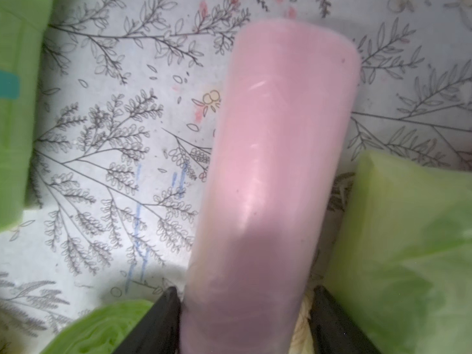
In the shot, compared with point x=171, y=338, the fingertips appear higher.
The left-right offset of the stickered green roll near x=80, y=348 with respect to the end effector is 7 centimeters left.
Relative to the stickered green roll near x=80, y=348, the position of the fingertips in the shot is higher.
